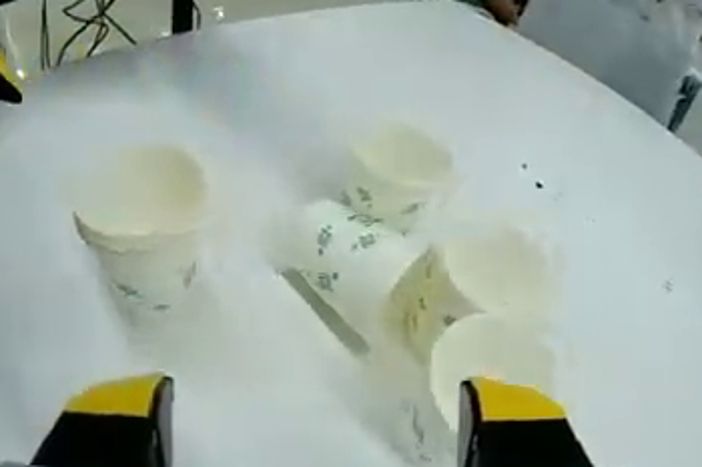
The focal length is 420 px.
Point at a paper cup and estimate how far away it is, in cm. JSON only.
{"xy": [402, 169], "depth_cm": 28.0}
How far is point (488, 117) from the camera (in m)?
0.54
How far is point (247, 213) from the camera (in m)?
0.34
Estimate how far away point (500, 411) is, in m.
0.08
